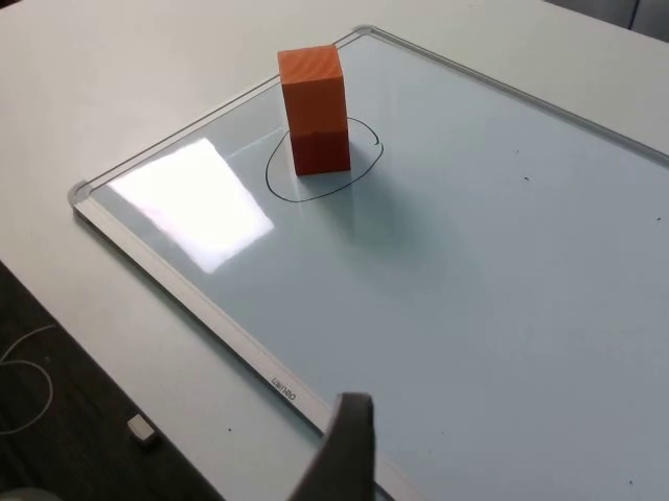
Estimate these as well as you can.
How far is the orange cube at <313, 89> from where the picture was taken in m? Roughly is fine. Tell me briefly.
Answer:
Roughly 0.50 m from the viewpoint.
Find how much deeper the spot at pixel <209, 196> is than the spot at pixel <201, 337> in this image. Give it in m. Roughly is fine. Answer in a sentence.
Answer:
The spot at pixel <209, 196> sits 0.10 m further back.
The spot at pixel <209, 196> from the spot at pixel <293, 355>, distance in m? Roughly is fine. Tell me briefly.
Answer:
0.19 m or so.
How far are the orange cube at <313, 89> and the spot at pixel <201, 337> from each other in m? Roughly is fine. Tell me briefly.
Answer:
Estimated: 0.21 m.
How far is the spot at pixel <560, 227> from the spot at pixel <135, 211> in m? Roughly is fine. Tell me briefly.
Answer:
Somewhere around 0.36 m.
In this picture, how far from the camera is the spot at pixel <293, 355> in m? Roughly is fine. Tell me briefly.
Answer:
Looks like 0.44 m.
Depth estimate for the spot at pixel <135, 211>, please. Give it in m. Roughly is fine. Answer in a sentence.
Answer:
It's about 0.55 m away.
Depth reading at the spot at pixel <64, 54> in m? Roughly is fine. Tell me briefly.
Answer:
Approximately 0.75 m.
